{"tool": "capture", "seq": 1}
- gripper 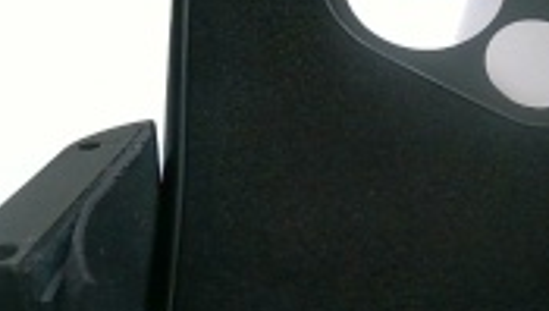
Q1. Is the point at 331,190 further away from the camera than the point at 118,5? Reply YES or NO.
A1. NO

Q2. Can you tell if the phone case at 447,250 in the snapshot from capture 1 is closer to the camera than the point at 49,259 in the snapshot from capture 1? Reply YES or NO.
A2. NO

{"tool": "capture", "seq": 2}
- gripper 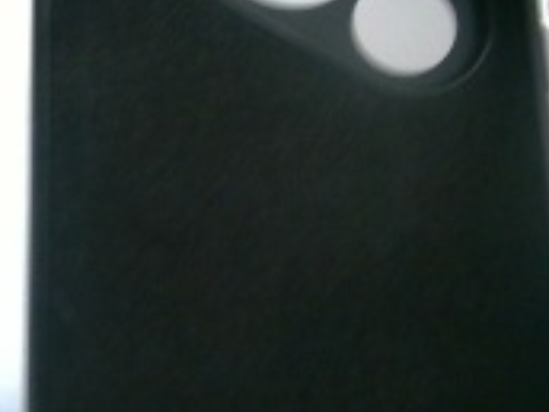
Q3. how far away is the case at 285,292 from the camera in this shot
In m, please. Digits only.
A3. 0.106

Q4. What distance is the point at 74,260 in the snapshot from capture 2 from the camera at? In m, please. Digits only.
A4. 0.100

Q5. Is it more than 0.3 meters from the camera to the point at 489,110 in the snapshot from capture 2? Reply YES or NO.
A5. NO

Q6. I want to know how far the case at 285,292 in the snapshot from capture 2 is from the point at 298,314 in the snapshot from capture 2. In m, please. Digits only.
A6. 0.004

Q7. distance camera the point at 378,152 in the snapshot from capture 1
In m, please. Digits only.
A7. 0.093

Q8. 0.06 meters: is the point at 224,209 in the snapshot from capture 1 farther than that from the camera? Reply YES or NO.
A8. YES

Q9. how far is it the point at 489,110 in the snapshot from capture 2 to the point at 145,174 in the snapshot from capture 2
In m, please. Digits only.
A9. 0.057

